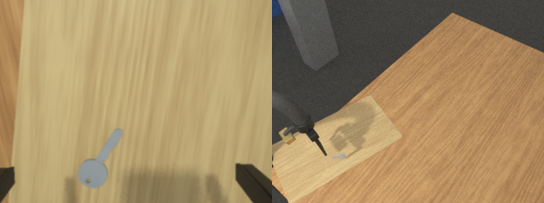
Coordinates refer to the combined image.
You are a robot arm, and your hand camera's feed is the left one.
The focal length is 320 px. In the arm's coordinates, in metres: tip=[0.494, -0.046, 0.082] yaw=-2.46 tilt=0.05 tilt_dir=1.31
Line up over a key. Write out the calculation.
Key: pixel (97, 164)
Where the gripper would land: (130, 105)
Offset right in the image ≈ -0.028 m
Offset up in the image ≈ -0.050 m
Image right, in the arm's axes = (cos(yaw), sin(yaw)) = (cos(-2.46), sin(-2.46)) = (-0.777, -0.630)
Image up, in the arm's axes = (-sin(yaw), cos(yaw)) = (0.630, -0.777)
Move = offset right × image right + offset up × image up = -0.028 × (-0.777, -0.630) + (-0.050) × (0.630, -0.777) = (-0.010, 0.056) m
New position = tip + move = (0.494, -0.046) + (-0.010, 0.056) = (0.484, 0.010) m
Length of the move = √((-0.010)² + 0.056²) = 0.057 m
Lined up to begin with (within 0.02 m)? 0.057 ≥ 0.02, so no
